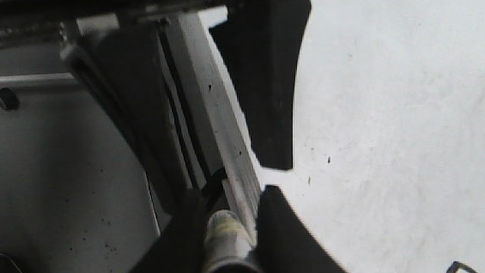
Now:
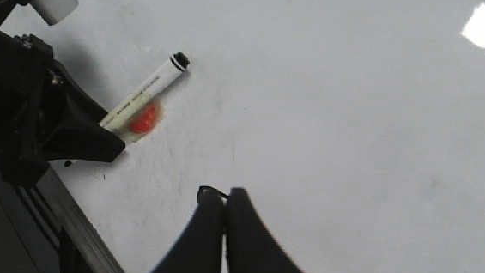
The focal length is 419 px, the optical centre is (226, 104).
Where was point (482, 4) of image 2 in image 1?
out of view
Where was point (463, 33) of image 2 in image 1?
out of view
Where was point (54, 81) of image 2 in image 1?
moved
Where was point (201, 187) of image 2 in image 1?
[458, 264]
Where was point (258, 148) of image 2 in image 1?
out of view
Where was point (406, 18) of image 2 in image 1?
out of view
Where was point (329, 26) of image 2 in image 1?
out of view
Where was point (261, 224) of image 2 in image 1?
on the gripper
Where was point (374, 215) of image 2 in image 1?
out of view
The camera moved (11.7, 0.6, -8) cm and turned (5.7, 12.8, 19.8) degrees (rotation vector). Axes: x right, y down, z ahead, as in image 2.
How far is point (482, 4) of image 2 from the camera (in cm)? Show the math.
Same point in image 1: out of view, so can't triangulate
Depth by eye ≈ 28.0 cm
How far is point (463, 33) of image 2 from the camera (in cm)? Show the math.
Same point in image 1: out of view, so can't triangulate
Depth by eye ≈ 28.0 cm
